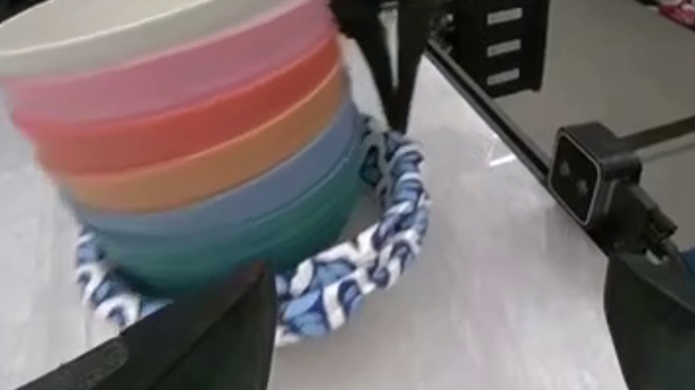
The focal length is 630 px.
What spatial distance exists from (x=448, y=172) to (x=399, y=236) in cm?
15.8

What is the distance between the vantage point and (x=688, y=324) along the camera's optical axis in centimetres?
7.9

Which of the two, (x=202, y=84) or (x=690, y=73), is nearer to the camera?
(x=202, y=84)

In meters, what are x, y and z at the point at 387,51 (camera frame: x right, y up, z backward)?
(0.024, 0.083, -0.366)

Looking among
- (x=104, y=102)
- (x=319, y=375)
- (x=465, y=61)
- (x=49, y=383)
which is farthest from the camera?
(x=465, y=61)

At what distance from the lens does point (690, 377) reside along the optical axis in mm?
79

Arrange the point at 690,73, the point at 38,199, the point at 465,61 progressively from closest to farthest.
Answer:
1. the point at 38,199
2. the point at 465,61
3. the point at 690,73

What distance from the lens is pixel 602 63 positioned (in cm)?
244.4

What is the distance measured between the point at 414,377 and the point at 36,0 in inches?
21.69

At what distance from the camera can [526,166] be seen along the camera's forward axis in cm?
43.0

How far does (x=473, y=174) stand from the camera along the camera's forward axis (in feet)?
1.415

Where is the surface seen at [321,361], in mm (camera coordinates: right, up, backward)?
(-13, -85, -325)

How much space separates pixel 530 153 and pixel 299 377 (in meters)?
0.231

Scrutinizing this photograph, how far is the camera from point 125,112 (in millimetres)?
227

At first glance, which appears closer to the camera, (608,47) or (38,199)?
(38,199)

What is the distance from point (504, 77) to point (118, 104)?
0.691 meters

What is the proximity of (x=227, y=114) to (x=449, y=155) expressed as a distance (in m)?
0.245

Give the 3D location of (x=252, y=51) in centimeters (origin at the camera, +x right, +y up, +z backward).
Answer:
(-3.5, 5.3, -23.5)

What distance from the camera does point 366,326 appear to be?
34.0cm

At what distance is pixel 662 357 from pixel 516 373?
0.758 feet

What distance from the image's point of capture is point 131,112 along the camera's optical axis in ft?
0.744

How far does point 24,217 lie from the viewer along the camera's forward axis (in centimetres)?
45.4

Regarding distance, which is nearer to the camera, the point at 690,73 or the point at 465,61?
the point at 465,61
